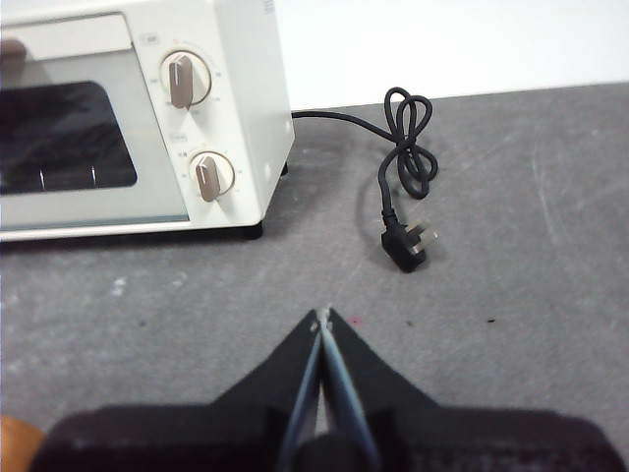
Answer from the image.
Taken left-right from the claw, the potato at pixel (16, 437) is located 5.5 inches left.
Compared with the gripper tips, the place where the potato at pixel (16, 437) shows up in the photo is lower.
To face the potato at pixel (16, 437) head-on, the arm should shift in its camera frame down.
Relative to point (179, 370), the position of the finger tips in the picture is higher.
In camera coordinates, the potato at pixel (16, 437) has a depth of 7.9 inches.
